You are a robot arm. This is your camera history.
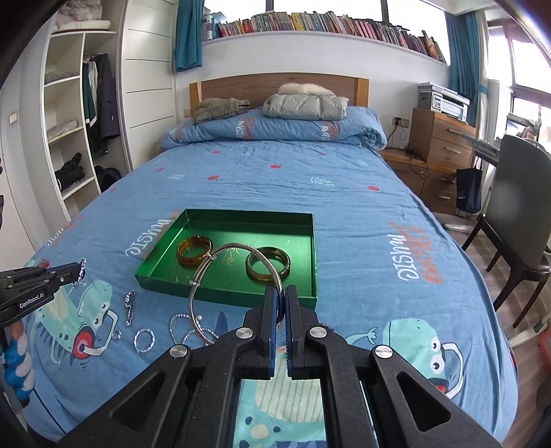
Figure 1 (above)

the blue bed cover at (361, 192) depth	63.9 centimeters
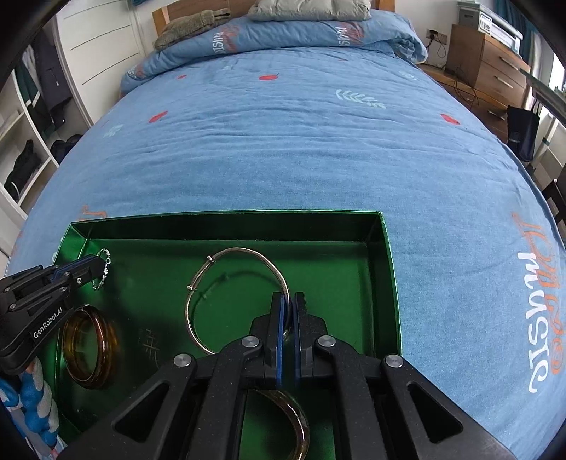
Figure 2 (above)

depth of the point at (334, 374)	6.2 centimeters
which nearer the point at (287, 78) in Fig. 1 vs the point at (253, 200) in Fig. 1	the point at (253, 200) in Fig. 1
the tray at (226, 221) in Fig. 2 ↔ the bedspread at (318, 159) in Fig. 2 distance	12.1 centimeters
